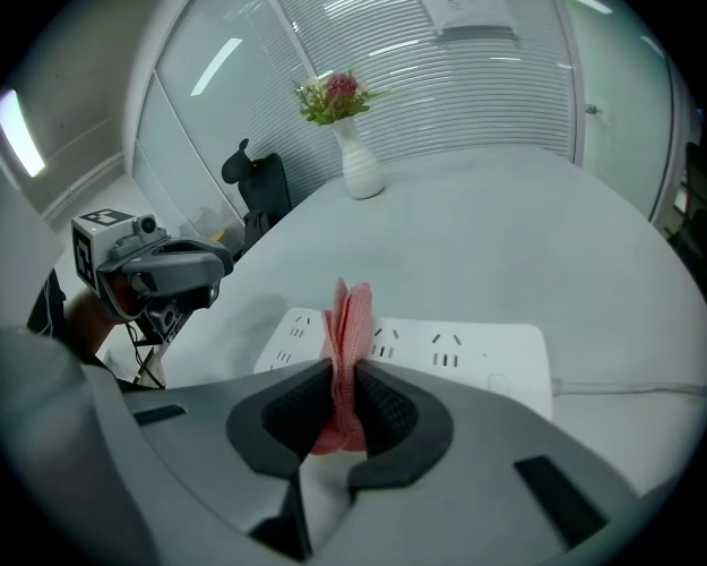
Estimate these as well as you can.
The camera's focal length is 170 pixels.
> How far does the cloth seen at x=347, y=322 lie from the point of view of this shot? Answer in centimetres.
10.3 centimeters
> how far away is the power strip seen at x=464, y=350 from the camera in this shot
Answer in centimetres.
9.8 centimeters
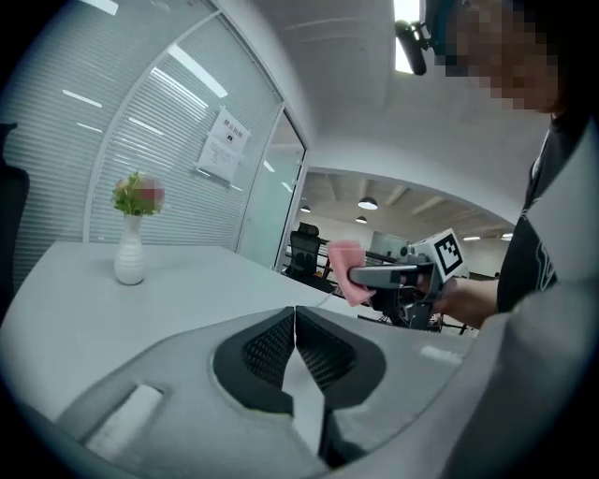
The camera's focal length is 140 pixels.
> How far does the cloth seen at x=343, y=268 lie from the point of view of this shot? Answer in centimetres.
21.4 centimeters
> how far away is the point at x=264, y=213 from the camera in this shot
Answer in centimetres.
172.9 centimeters
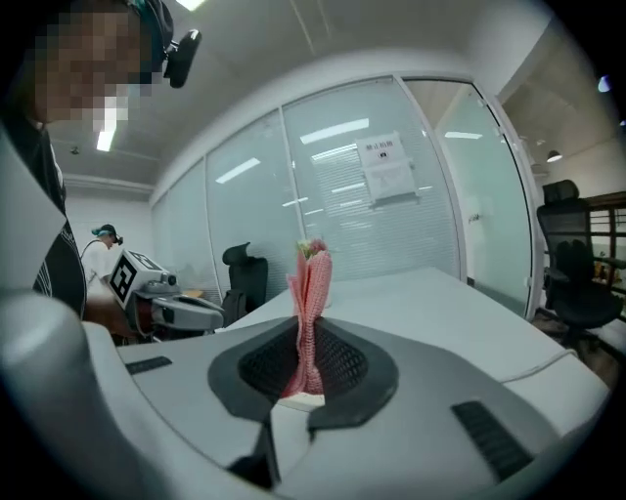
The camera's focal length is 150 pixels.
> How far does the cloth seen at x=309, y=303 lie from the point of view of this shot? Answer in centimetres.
10.3 centimeters
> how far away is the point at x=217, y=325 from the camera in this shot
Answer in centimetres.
16.4 centimeters
